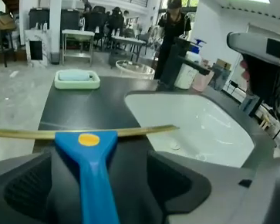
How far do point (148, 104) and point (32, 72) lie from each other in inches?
106.99

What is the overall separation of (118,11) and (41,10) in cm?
209.3

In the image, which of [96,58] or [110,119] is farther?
[96,58]

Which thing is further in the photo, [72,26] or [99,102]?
[72,26]

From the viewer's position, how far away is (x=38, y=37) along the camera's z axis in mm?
1548

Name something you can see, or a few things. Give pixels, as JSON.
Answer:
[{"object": "squeegee", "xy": [89, 205]}]

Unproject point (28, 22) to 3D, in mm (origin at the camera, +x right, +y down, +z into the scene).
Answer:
(-2940, -2522, 1718)

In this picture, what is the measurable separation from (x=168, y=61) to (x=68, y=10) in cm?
341.4

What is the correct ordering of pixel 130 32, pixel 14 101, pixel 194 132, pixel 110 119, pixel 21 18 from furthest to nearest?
pixel 130 32
pixel 21 18
pixel 14 101
pixel 194 132
pixel 110 119

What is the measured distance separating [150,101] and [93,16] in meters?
3.301

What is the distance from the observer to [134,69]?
1873mm

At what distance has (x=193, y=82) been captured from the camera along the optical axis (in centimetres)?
58.9

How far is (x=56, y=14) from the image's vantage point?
172.5 cm

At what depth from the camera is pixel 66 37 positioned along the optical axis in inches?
83.90

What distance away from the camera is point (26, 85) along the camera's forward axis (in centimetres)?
134.0

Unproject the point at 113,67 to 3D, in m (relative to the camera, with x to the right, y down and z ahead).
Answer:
(-0.710, -1.237, 3.064)

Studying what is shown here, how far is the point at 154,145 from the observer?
0.229m

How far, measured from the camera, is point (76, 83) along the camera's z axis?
0.281 meters
